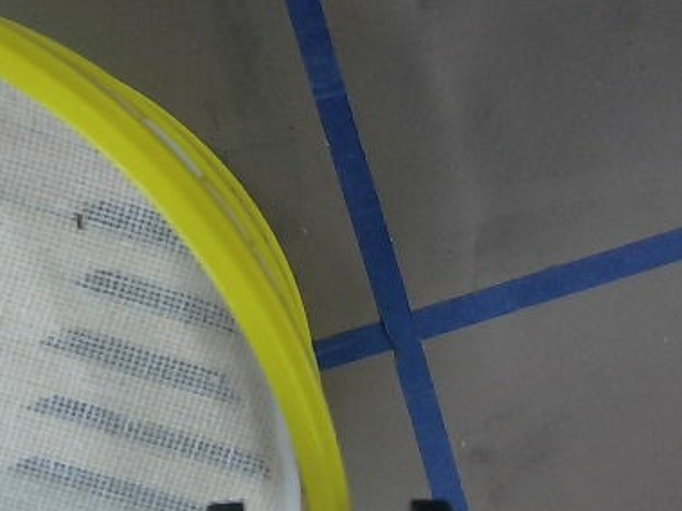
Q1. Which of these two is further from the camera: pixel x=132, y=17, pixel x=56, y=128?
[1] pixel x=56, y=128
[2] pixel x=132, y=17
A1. 2

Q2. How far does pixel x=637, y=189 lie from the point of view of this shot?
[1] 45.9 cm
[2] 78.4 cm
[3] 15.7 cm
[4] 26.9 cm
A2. 4

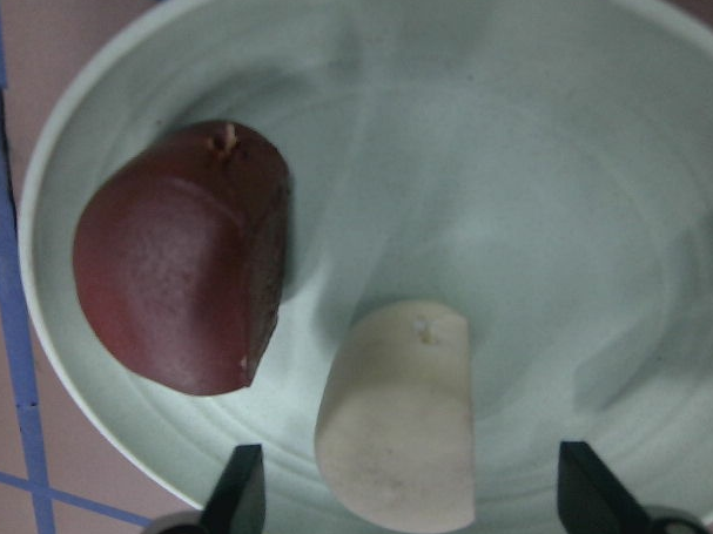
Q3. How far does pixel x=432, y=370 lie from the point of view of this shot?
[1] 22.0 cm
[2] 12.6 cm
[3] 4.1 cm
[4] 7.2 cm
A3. 2

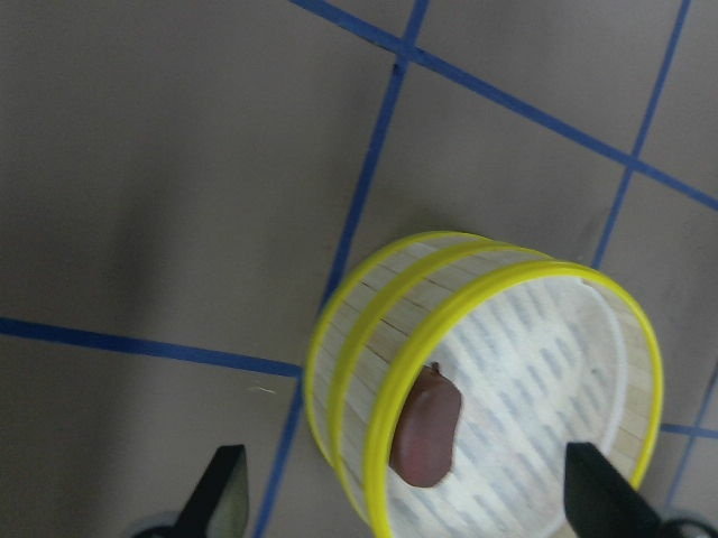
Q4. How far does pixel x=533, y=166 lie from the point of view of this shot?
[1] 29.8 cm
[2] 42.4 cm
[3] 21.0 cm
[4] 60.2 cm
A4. 2

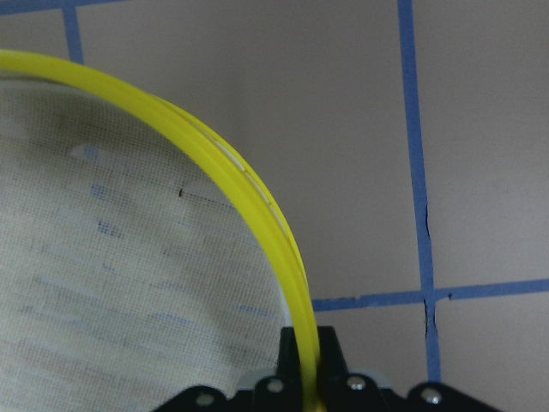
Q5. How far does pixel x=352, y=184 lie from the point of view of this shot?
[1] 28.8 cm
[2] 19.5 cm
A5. 1

